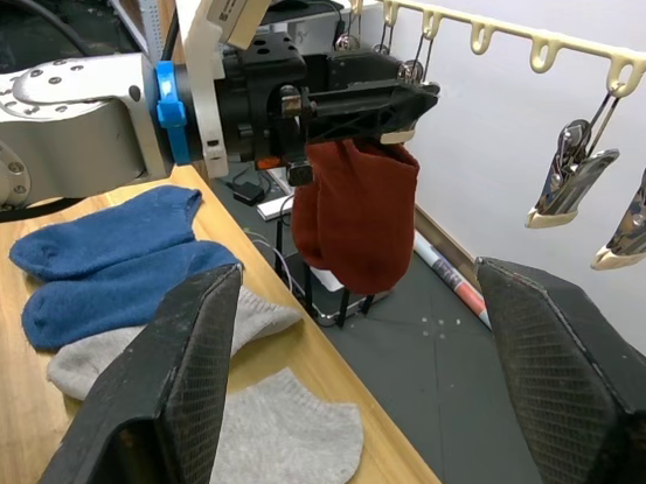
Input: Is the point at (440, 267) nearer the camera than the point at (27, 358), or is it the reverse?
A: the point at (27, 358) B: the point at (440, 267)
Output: A
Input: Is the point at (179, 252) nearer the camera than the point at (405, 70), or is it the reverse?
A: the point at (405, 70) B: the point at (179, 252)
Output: A
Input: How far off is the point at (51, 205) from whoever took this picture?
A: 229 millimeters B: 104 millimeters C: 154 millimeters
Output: A
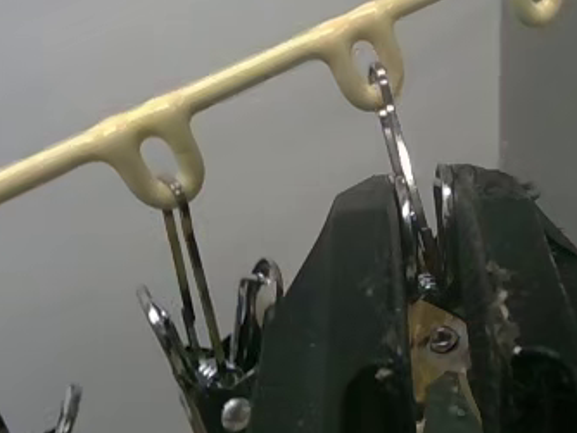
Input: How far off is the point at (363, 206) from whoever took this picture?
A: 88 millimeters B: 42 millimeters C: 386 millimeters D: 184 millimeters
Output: A
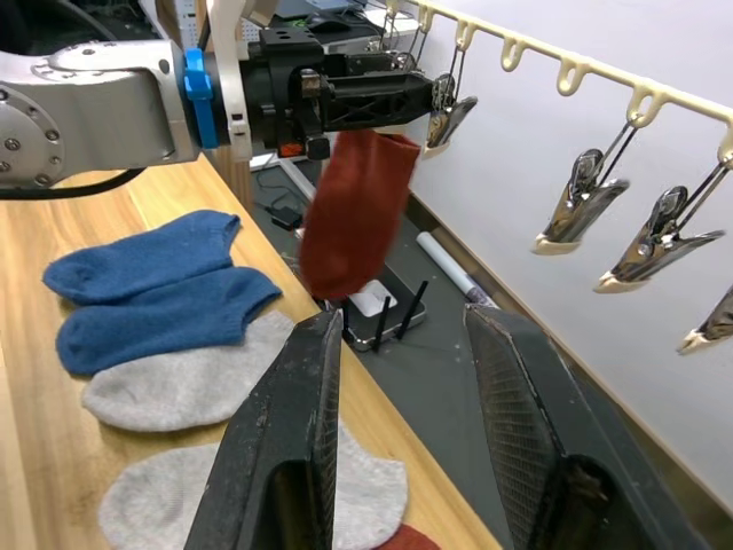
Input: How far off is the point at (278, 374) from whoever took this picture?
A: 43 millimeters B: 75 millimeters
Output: B
